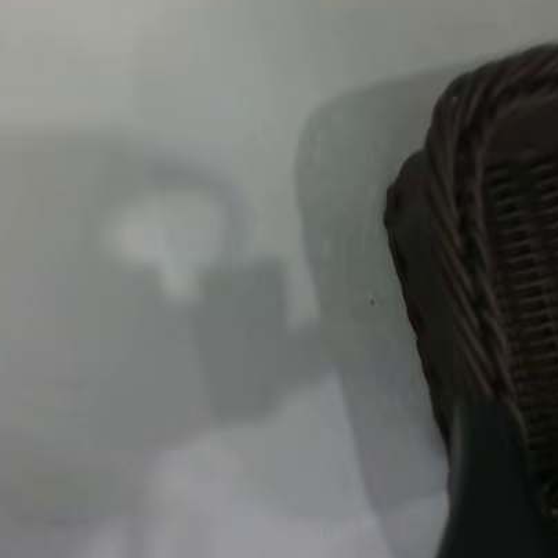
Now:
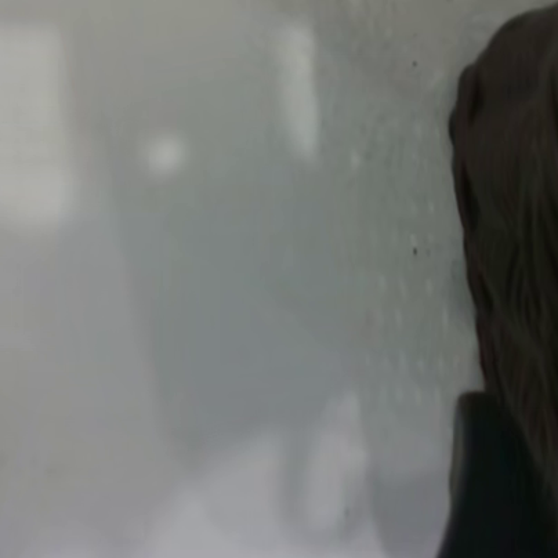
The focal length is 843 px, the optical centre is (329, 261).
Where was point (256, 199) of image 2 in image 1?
[266, 277]
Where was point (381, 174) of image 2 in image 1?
[345, 255]
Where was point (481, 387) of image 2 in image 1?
[427, 390]
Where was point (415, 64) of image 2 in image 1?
[358, 184]
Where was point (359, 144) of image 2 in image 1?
[329, 236]
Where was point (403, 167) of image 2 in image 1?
[358, 249]
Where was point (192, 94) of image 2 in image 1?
[222, 214]
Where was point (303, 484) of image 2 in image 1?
[313, 470]
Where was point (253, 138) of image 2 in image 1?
[262, 238]
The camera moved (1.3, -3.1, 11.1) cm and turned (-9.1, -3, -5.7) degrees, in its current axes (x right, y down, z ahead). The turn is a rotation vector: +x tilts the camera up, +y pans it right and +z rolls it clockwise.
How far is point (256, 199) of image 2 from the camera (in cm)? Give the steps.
Same point in image 1: (266, 277)
Lens distortion: small
Corrected for the turn = (266, 277) rotated by (9.1, 3, 5.7) degrees = (315, 138)
Parallax in y = 138 - 199 = -61 px
Pixels from centre = 138 - 261 = -123 px
Depth = (focal length * move down - pixels from centre * move ahead) / parallax = (843 * (-3.1) - (-123) * 11.1) / (-61) = (-2613.3 - (-1365.3)) / (-61) = -1248 / (-61) = 20.5 cm
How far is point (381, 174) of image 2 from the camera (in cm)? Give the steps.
Same point in image 1: (345, 255)
Lens distortion: small
Corrected for the turn = (345, 255) rotated by (9.1, 3, 5.7) degrees = (397, 124)
Parallax in y = 124 - 174 = -50 px
Pixels from centre = 124 - 261 = -137 px
Depth = (focal length * move down - pixels from centre * move ahead) / parallax = (843 * (-3.1) - (-137) * 11.1) / (-50) = (-2613.3 - (-1520.7)) / (-50) = -1092.6 / (-50) = 21.9 cm
